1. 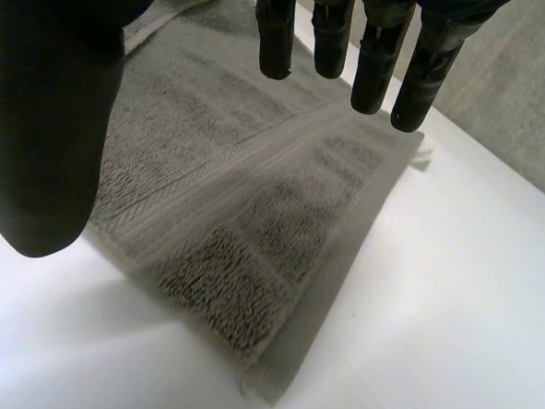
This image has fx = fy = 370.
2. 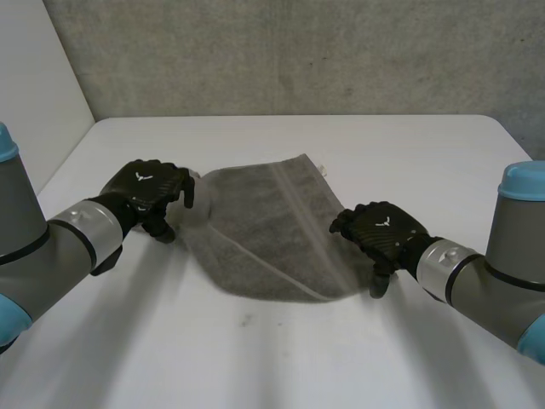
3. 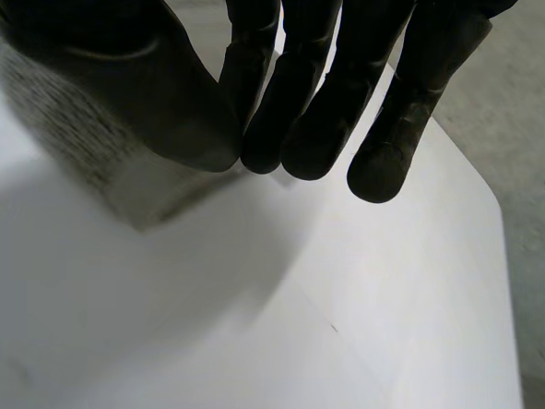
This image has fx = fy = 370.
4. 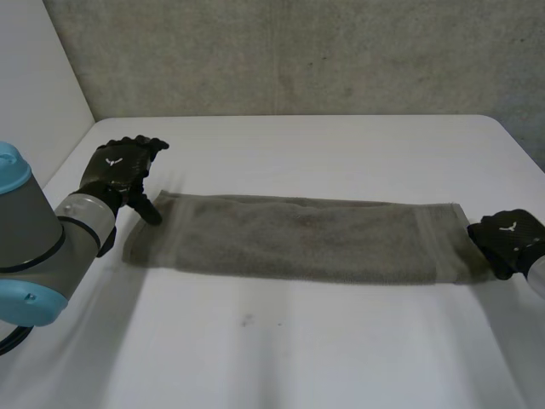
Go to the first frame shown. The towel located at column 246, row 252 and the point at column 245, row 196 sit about 0.043 meters from each other.
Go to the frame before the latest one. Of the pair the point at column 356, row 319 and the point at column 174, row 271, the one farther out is the point at column 356, row 319.
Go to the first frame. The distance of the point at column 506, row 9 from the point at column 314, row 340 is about 0.632 meters.
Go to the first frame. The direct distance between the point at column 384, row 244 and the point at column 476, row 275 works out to 0.085 meters.
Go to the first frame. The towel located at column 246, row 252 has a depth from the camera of 0.190 meters.
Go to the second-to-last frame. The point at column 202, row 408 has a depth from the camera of 0.120 meters.
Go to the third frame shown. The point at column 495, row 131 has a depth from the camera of 0.517 meters.
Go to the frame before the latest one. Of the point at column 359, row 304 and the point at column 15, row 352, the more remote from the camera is the point at column 359, row 304.
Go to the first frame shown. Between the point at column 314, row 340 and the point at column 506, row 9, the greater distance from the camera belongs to the point at column 506, row 9.
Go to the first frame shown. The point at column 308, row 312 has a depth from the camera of 0.182 meters.
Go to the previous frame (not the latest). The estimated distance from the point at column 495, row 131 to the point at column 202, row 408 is 0.548 meters.
